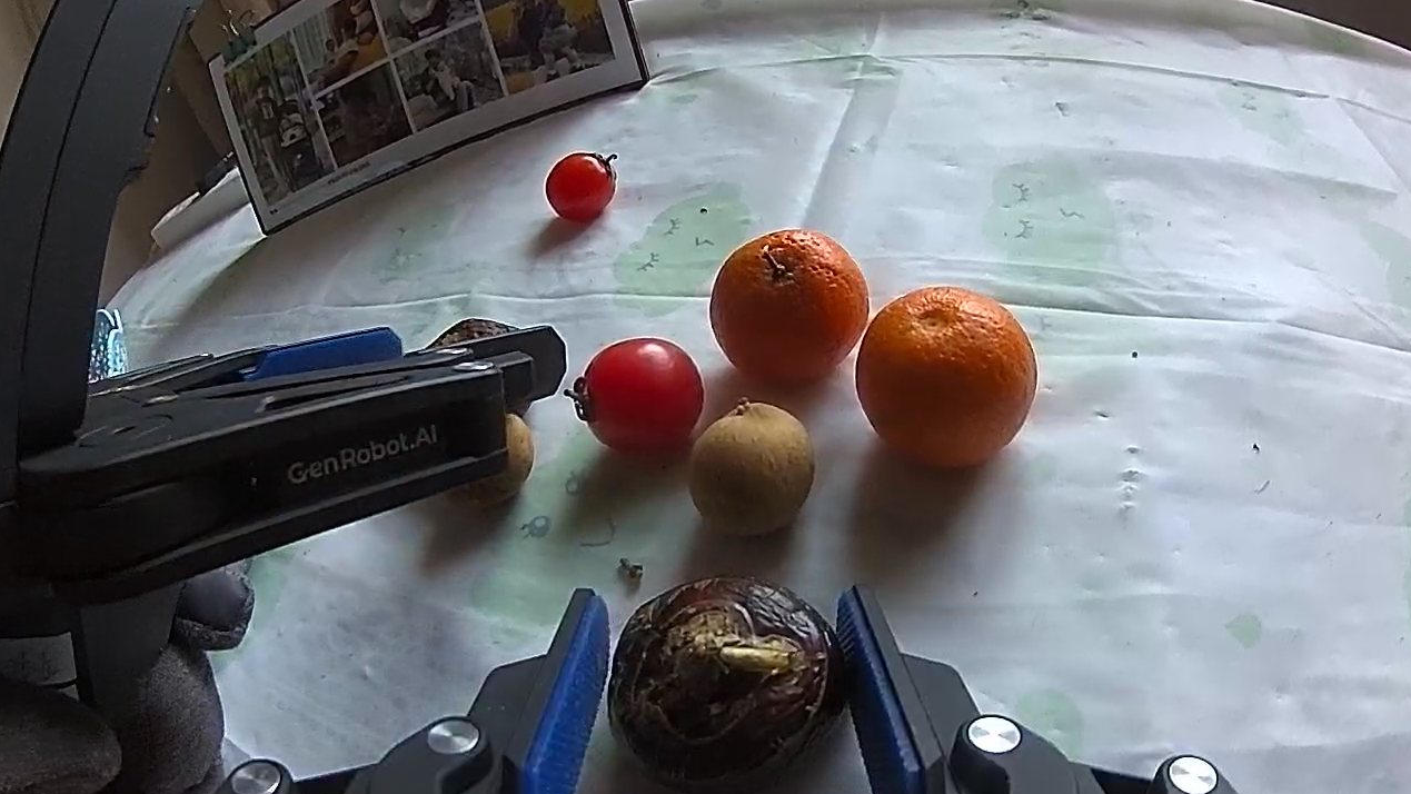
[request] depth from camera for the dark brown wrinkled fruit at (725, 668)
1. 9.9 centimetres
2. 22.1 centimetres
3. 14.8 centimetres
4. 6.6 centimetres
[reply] 1.
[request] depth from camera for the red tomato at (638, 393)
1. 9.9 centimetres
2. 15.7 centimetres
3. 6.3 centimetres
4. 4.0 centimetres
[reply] 2.
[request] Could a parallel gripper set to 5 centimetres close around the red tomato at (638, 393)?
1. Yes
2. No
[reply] 1.
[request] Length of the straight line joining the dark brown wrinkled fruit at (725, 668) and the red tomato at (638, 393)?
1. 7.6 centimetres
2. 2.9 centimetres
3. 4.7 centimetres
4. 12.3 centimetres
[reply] 1.
